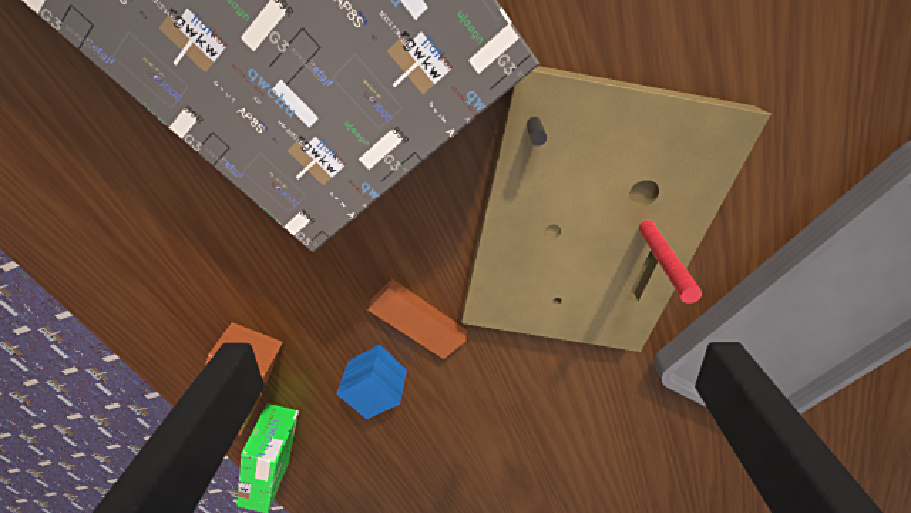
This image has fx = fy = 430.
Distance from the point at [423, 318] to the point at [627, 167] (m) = 0.152
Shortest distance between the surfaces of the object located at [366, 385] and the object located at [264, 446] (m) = 0.076
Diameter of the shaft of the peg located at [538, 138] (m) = 0.007
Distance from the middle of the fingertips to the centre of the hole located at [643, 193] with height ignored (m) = 0.086
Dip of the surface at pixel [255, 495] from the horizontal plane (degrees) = 0
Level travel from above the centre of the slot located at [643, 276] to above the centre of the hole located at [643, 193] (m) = 0.053
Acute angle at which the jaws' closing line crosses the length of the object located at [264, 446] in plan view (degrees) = 70
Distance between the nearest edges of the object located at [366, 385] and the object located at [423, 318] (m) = 0.030
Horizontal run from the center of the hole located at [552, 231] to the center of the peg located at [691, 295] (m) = 0.050
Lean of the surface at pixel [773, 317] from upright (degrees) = 90
